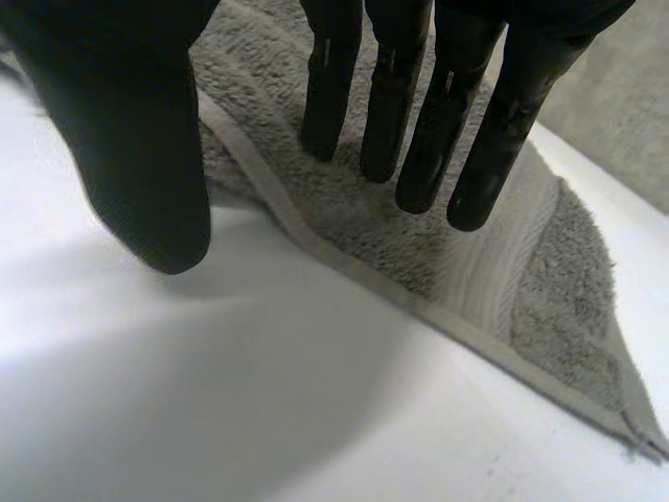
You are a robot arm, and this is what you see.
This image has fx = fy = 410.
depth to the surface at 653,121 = 52 centimetres
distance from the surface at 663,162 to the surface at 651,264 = 18 centimetres
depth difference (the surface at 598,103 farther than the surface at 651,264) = 13 centimetres
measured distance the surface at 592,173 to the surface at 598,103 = 10 centimetres
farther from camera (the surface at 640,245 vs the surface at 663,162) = the surface at 663,162
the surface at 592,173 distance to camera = 54 centimetres
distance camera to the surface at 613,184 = 53 centimetres
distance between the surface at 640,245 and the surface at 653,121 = 19 centimetres
